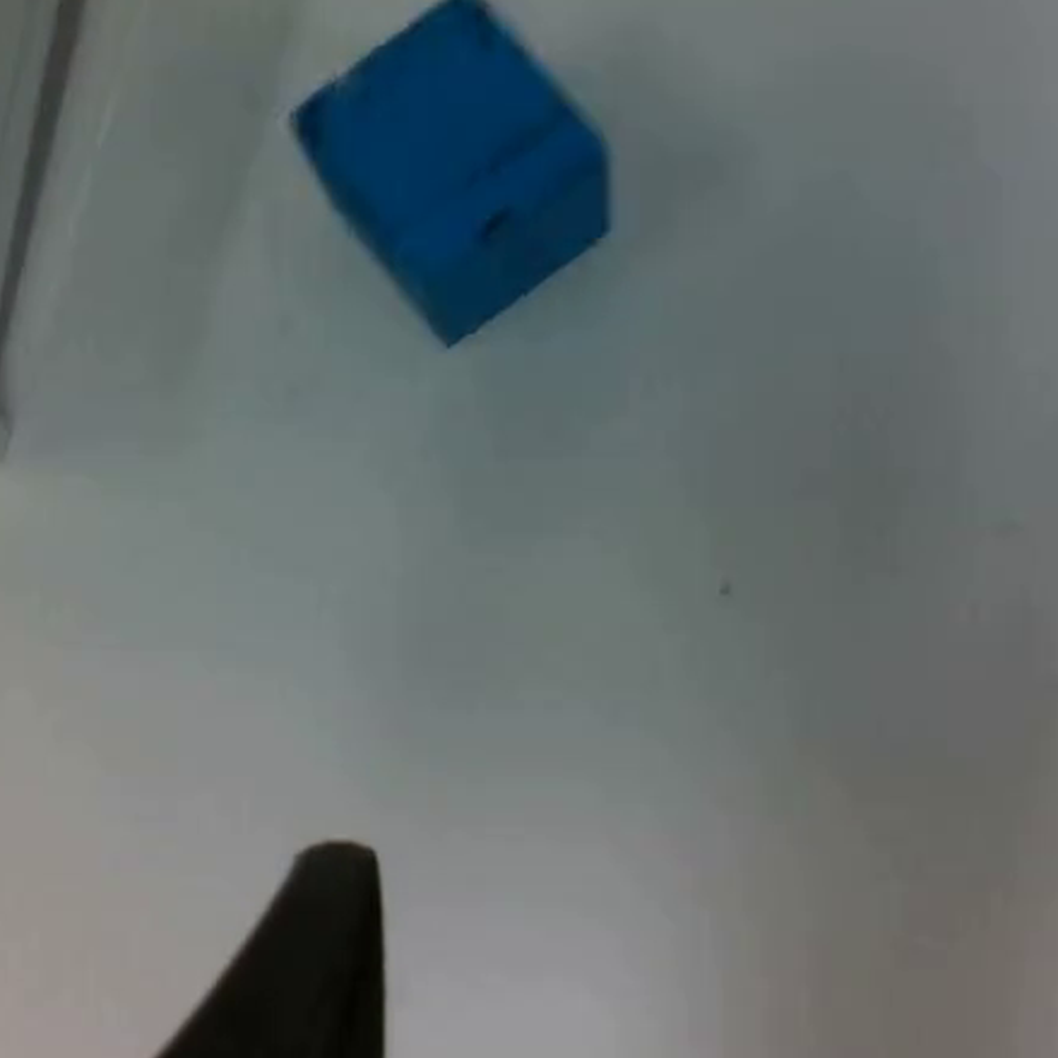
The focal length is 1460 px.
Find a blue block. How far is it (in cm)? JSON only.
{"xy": [450, 147], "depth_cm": 30.4}
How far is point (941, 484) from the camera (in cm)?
32.8
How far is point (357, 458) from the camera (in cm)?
34.4
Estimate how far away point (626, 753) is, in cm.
32.5
